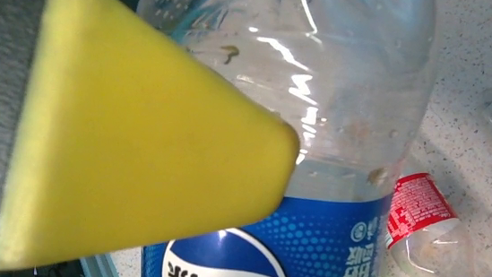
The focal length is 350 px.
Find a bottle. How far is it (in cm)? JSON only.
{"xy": [429, 243], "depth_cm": 27.3}
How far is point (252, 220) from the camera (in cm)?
5.5
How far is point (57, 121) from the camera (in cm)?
3.7
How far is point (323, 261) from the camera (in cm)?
6.3
